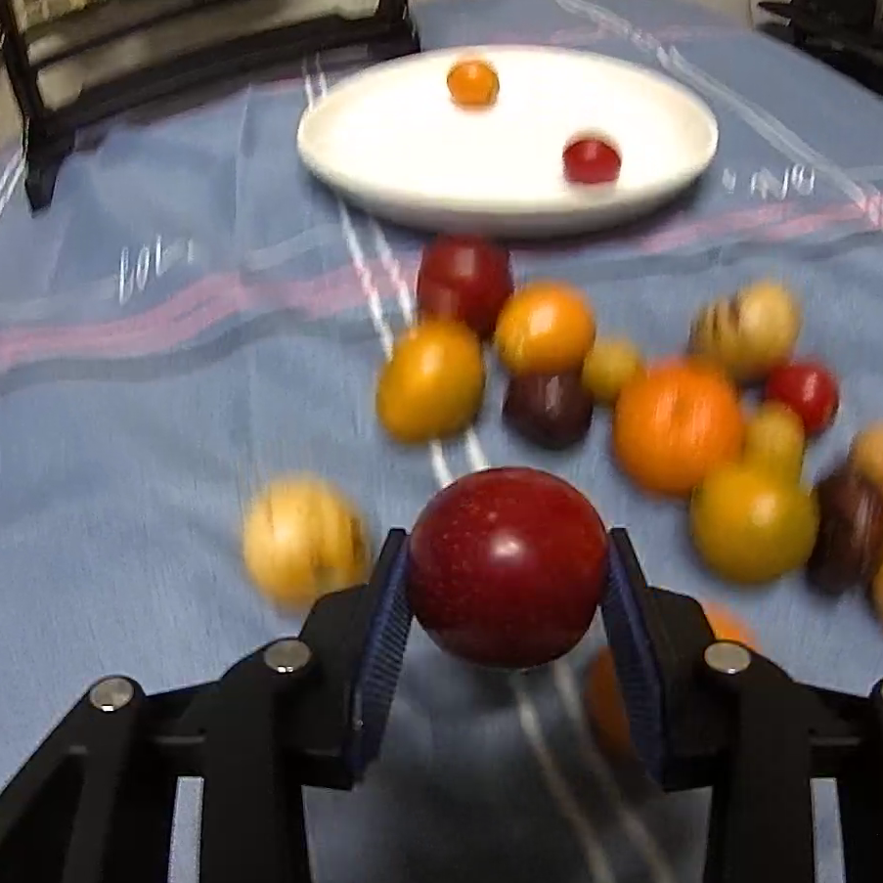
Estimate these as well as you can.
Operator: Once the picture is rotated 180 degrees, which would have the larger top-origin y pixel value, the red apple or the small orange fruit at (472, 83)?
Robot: the small orange fruit
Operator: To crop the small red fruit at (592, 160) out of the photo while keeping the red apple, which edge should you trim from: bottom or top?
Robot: top
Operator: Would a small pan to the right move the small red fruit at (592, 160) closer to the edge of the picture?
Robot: no
